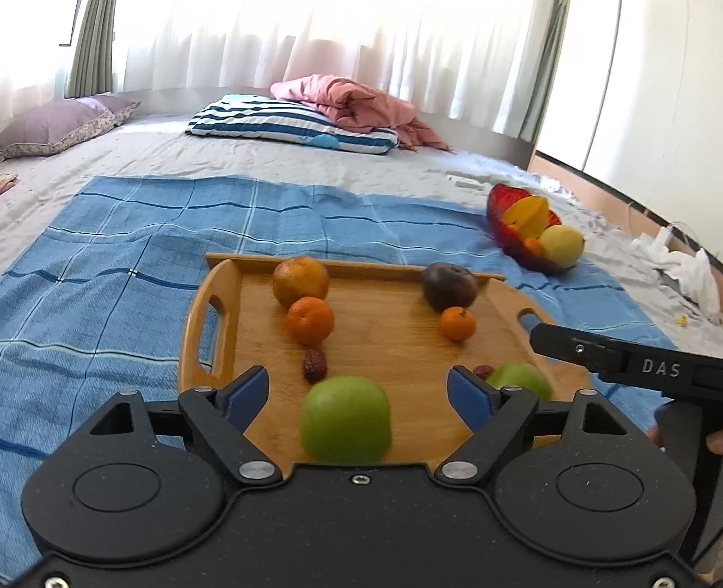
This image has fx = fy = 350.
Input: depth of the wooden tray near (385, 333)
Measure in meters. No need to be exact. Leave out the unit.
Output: 0.33
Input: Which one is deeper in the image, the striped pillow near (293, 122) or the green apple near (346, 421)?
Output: striped pillow
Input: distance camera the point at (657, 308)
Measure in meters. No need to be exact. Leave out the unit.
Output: 0.54
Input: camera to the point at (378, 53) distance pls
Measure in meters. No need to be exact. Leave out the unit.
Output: 1.35
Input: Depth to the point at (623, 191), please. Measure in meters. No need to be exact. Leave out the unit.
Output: 1.07
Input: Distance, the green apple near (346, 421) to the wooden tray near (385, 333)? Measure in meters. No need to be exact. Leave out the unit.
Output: 0.15
